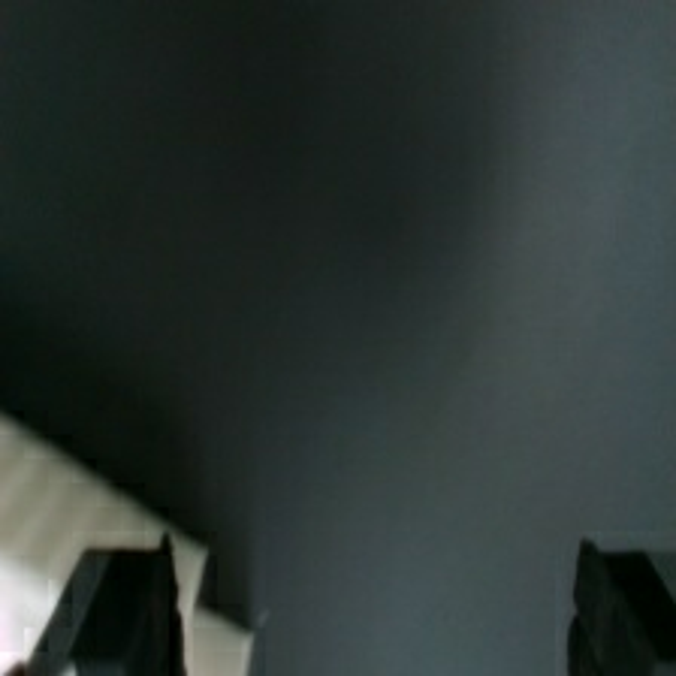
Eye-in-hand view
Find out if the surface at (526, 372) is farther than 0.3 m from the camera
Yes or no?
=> no
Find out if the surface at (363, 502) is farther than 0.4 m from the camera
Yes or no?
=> no
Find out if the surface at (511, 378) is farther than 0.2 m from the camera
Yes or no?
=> no
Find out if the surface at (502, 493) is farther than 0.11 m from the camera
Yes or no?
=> yes
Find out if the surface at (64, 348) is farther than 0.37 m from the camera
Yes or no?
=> no
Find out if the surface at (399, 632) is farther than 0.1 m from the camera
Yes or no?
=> yes
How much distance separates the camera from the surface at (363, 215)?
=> ~0.143 m
